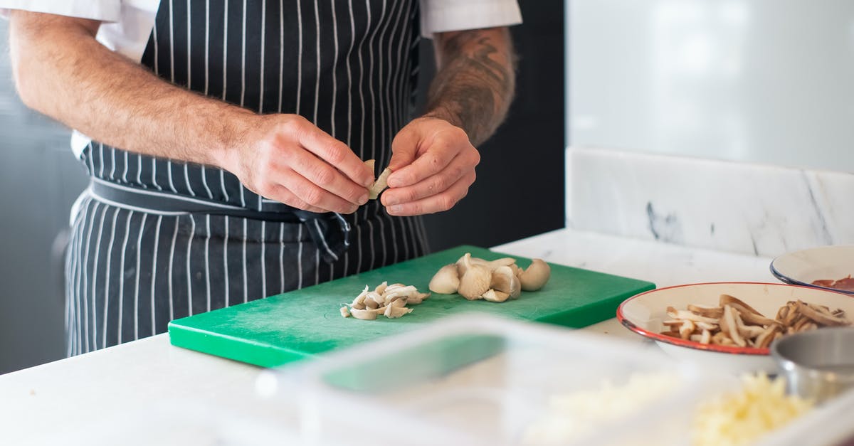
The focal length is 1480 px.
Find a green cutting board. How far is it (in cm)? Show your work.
Position in the image: (333, 331)
Edges: (169, 335), (650, 284)
Apparent size = sqrt((650 - 169)^2 + (335 - 284)^2) = 484 px
Real size ≈ 45.0 cm
Distance = focal length * real size / apparent size = 1480 * 45.0 / 484 = 137.6 cm
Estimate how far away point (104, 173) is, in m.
1.59
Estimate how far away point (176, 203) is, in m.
1.55
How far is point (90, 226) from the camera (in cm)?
158.8
